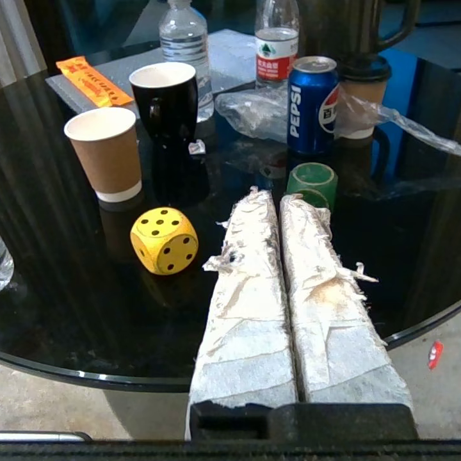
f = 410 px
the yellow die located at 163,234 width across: 6.1 cm
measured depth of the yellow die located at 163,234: 38.3 cm
